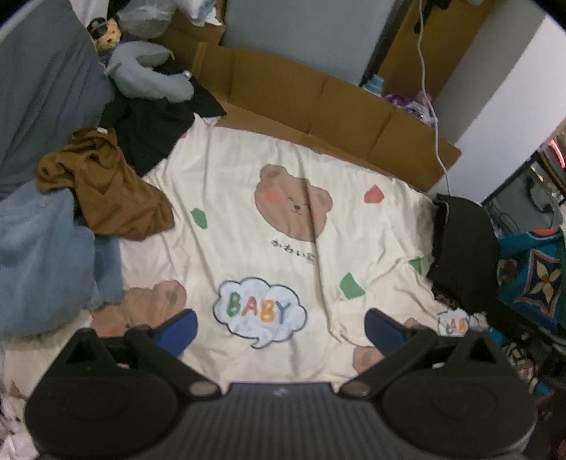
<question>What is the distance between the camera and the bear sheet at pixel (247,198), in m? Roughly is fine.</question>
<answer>0.61 meters</answer>
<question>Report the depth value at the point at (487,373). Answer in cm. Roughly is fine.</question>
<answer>5 centimeters</answer>
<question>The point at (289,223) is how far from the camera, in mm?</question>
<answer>600 millimeters</answer>
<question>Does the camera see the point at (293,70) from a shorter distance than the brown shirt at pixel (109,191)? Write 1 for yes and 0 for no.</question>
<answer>0</answer>
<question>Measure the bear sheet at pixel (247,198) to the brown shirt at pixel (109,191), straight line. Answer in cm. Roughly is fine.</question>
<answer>32 centimeters</answer>
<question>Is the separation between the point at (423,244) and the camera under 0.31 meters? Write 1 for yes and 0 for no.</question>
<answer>0</answer>
